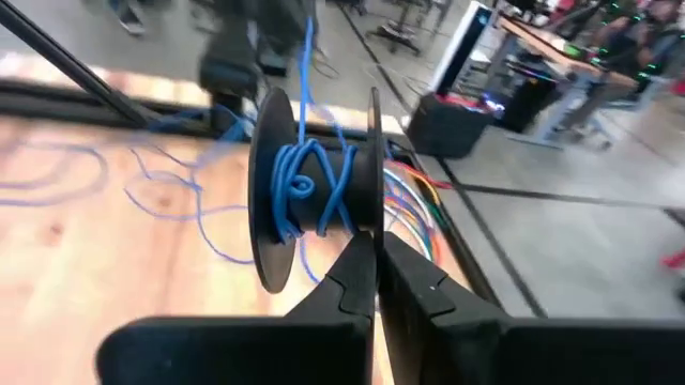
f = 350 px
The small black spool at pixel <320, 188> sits 12 cm from the camera.
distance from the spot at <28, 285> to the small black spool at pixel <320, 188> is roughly 40 cm
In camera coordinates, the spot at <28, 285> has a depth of 34 cm.
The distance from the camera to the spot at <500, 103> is 313 cm.
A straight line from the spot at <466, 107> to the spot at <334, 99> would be 94 cm long.
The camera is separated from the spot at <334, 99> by 256 cm.
